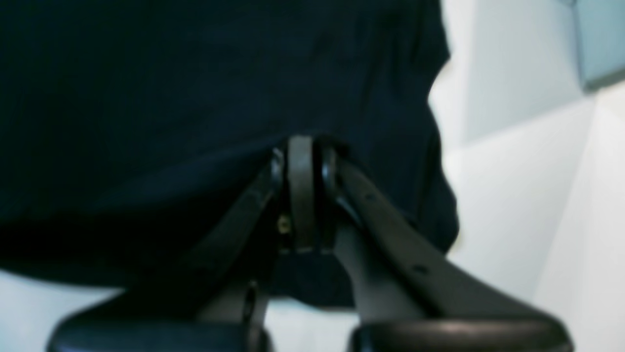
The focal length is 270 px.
point (565, 64) → point (486, 250) length (centimetres):
21.6
point (469, 121) observed depth (centimetres):
25.2
viewer distance to point (486, 250) (centimetres):
24.3
point (582, 325) observed depth (centimetres):
24.8
depth to point (565, 64) (centimetres):
27.7
Euclidean point (465, 219)–point (582, 325) (centimetres):
15.5
